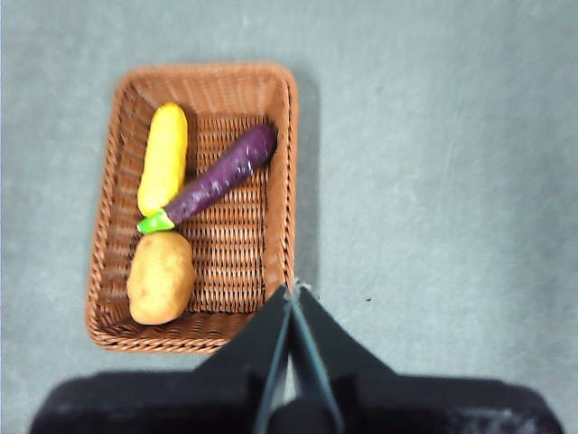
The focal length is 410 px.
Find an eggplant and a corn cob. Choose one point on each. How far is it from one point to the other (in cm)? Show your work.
Eggplant: pixel (218, 179), depth: about 40.6 cm
Corn cob: pixel (163, 171), depth: about 41.8 cm
Difference in the image plane: about 5.8 cm
Depth difference = 41.8 - 40.6 = 1.2 cm
Total distance = sqrt(difference in the image plane^2 + depth difference^2) = sqrt(5.8^2 + 1.2^2) = 5.9 cm
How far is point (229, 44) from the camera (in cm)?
50.8
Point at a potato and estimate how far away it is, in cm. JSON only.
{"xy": [161, 278], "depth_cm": 37.6}
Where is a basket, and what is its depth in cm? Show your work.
Location: (287, 163)
Opposite edges: (188, 353), (195, 64)
Span in the image = sqrt((195 - 188)^2 + (353 - 64)^2) = 289 px
Real span: about 29.0 cm
Distance = focal length * real span / span in the image = 410 * 29.0 / 289 = 41.1 cm
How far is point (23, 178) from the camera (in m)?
0.48
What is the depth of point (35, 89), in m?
0.51
